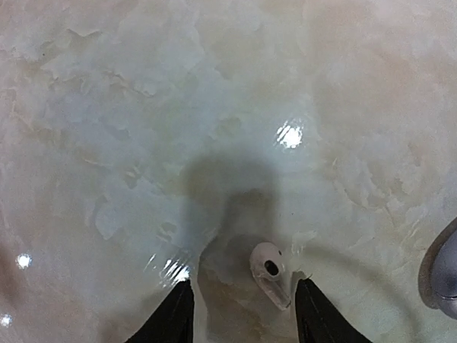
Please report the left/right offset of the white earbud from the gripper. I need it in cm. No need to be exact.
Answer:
right: 1
